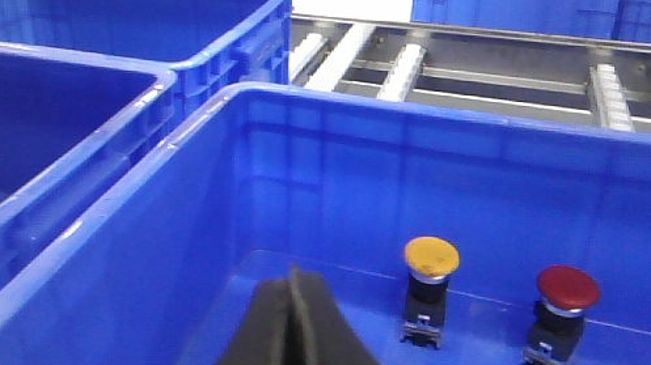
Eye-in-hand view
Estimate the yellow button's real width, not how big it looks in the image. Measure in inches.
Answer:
That'd be about 1.4 inches.
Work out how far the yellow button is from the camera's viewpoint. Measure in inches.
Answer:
Estimated at 17.1 inches.
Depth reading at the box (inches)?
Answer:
11.7 inches, roughly.
